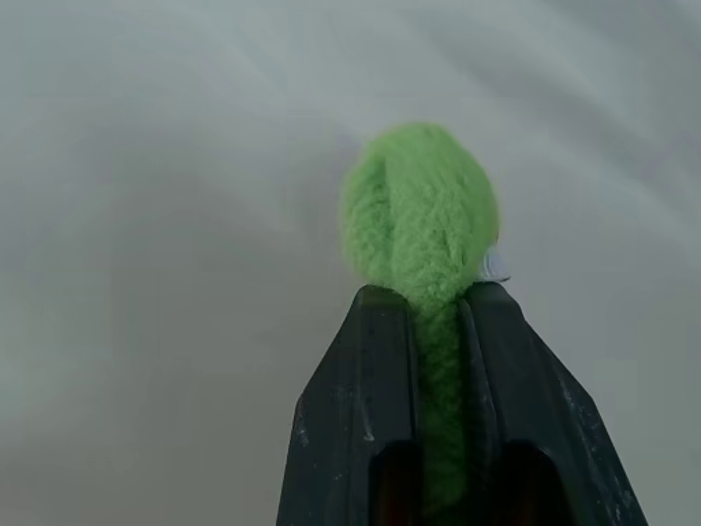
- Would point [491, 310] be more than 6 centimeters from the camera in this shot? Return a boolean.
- true
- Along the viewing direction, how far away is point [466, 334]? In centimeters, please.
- 7 centimeters
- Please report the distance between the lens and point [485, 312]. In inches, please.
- 3 inches
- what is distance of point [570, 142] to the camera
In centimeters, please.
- 17 centimeters
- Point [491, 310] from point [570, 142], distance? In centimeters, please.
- 12 centimeters
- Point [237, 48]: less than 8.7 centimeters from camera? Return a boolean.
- false
